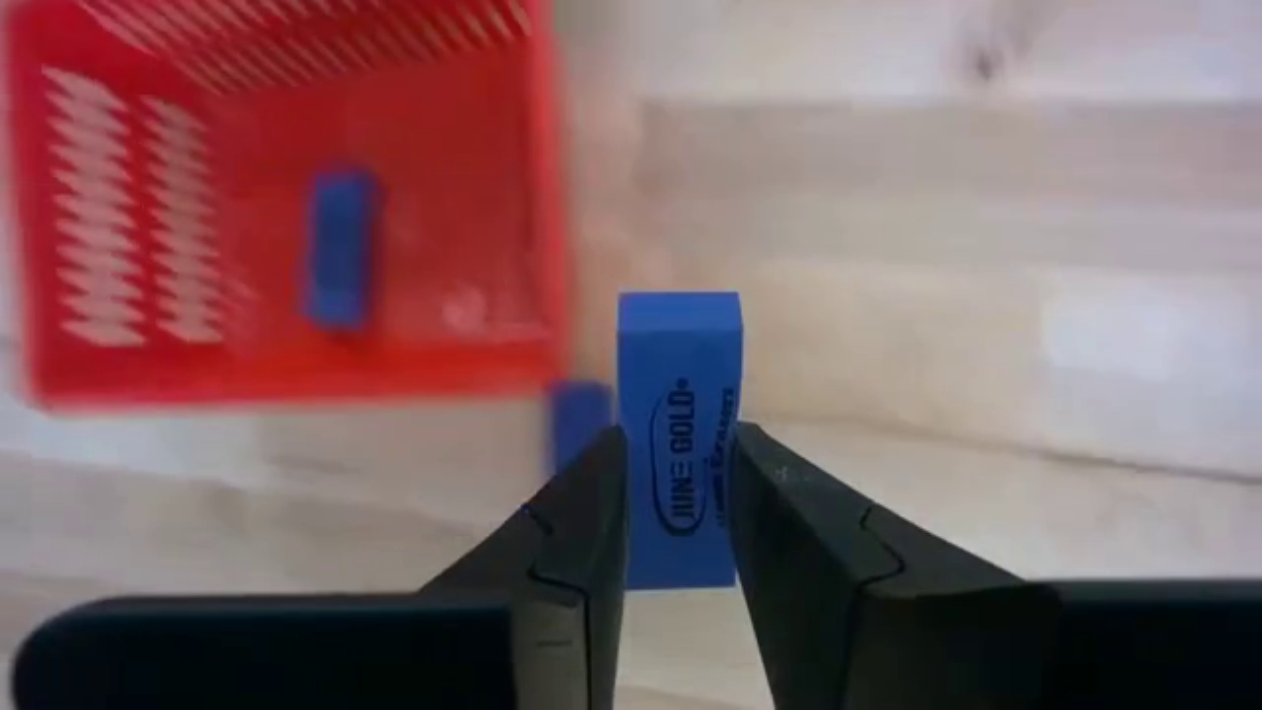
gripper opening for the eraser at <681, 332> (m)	0.017
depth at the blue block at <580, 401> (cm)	19.5
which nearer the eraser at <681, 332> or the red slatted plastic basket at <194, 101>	eraser
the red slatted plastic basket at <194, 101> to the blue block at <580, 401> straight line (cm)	16.4
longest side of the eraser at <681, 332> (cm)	4.9
